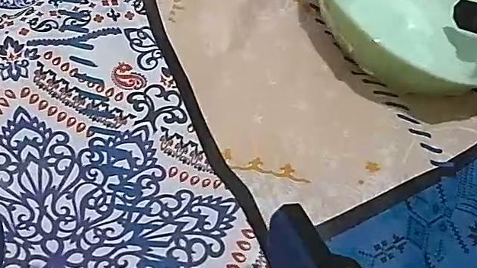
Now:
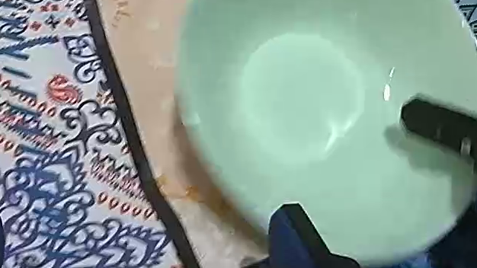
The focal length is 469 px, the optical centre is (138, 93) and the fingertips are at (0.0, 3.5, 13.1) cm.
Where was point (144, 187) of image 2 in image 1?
[211, 161]
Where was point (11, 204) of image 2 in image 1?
[87, 180]
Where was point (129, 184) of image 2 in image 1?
[197, 159]
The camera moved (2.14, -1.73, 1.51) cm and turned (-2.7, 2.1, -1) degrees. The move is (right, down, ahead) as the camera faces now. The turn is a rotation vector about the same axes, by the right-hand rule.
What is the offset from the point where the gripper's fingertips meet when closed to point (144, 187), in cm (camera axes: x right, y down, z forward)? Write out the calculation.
In image 1: (211, 161)
Lens distortion: small
With the camera's turn undone = (211, 161) rotated by (2.7, -2.1, 1) degrees = (192, 139)
Shift in x = 192 - 144 = 48 px
Pixels from centre = 192 - 138 = 54 px
Depth = (focal length * move right - pixels from centre * move ahead) / shift = (469 * 2.14 - 54 * 1.51) / 48 = (1003.66 - 81.54) / 48 = 922.12 / 48 = 19.2 cm
Right of the camera = (x - centre x) * depth / focal length = (144 - 138) * 19.2 / 469 = 0.2 cm
Down from the camera = (y - centre y) * depth / focal length = (187 - 93) * 19.2 / 469 = 3.8 cm
From the fingertips = (right, down, depth) - fingertips = (0.2, 3.8, 19.2) - (0.0, 3.5, 13.1) = (0.2, 0.3, 6.1) cm
Between the fingers? no
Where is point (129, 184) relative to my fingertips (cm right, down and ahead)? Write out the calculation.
In image 1: (197, 159)
Lens distortion: small
With the camera's turn undone = (197, 159) rotated by (2.7, -2.1, 1) degrees = (178, 137)
Shift in x = 178 - 129 = 49 px
Pixels from centre = 178 - 138 = 40 px
Depth = (focal length * move right - pixels from centre * move ahead) / shift = (469 * 2.14 - 40 * 1.51) / 49 = (1003.66 - 60.4) / 49 = 943.26 / 49 = 19.3 cm
Right of the camera = (x - centre x) * depth / focal length = (129 - 138) * 19.3 / 469 = -0.4 cm
Down from the camera = (y - centre y) * depth / focal length = (184 - 93) * 19.3 / 469 = 3.7 cm
From the fingertips = (right, down, depth) - fingertips = (-0.4, 3.7, 19.3) - (0.0, 3.5, 13.1) = (-0.4, 0.2, 6.2) cm
Between the fingers? no
